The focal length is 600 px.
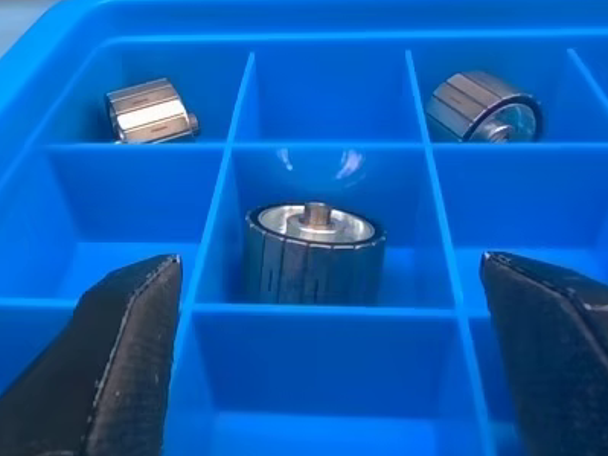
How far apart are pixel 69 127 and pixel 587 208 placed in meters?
0.15

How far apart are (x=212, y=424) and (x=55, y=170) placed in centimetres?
8.2

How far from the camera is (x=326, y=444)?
0.448ft

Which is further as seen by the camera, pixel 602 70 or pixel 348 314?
pixel 602 70

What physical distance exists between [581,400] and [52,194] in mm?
141

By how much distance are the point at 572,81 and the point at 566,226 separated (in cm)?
4.5

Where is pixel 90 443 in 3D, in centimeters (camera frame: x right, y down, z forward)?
(-2.1, 2.1, 5.8)

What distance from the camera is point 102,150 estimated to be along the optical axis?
6.25 inches

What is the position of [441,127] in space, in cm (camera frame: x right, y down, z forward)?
(4.1, -3.0, 18.2)

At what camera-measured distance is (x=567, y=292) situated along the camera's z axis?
0.261ft

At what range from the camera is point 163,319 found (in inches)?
3.48

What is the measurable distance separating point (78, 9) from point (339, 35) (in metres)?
0.08

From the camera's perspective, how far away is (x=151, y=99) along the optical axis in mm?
184

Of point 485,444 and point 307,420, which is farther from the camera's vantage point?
point 307,420

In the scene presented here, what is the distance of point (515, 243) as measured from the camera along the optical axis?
174mm

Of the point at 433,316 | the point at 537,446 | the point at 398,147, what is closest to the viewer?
the point at 537,446

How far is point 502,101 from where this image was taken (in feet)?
0.56

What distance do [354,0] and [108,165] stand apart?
88mm

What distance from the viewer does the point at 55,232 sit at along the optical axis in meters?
0.17

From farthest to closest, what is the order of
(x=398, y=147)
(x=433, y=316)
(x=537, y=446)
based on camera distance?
(x=398, y=147), (x=433, y=316), (x=537, y=446)

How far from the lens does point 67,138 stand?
0.17 m

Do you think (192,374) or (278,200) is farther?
(278,200)

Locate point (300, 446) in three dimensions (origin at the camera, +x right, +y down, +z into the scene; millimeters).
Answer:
(-1, 50, 136)
